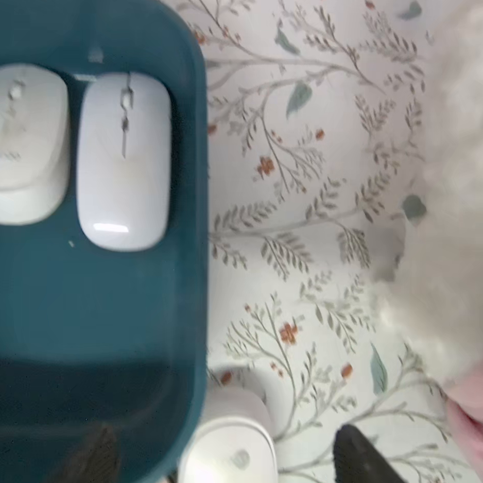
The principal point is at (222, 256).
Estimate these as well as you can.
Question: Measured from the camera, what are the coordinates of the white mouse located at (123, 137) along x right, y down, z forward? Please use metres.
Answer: -0.064, -0.067, 0.220

